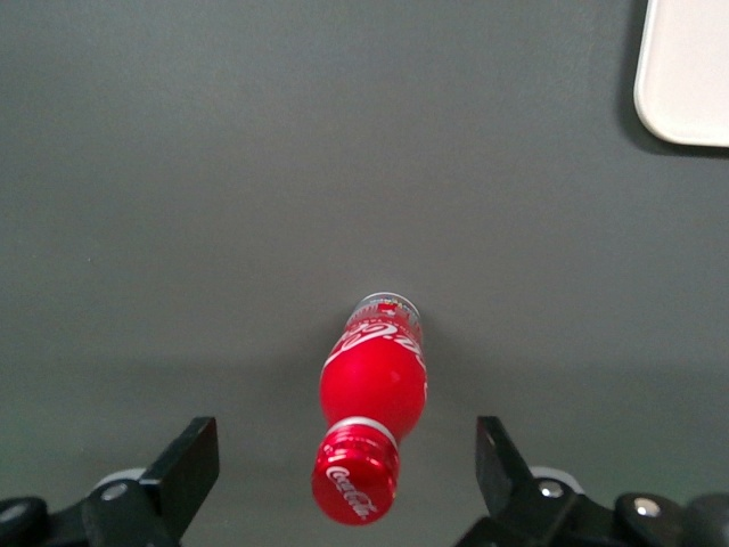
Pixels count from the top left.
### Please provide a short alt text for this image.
A red Coca-Cola bottle between black gripper fingers on a grey surface.

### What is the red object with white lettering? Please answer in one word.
Bottle

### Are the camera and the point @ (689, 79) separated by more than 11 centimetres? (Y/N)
Y

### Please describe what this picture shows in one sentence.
A red Coca-Cola bottle stands on a plain grey surface between two black gripper fingers, with the rounded corner of a pale object visible at the upper right.

